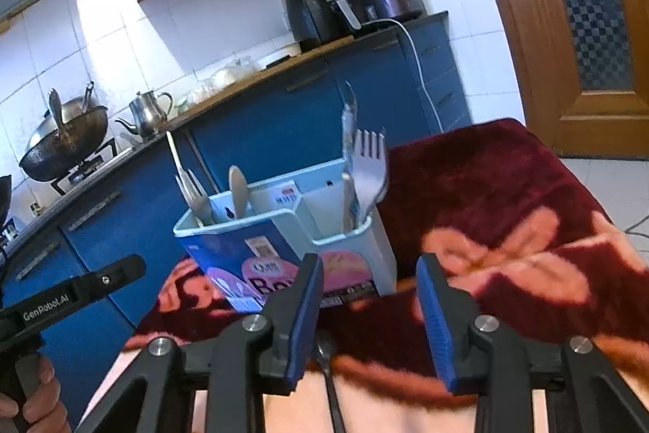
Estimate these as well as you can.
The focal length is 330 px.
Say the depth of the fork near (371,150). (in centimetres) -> 24.5 cm
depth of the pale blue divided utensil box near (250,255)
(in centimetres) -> 25.1 cm
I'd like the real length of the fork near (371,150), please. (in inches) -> 2.5 in
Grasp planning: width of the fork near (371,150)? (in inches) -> 1.1 in
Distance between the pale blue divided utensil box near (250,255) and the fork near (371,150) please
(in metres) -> 0.131 m
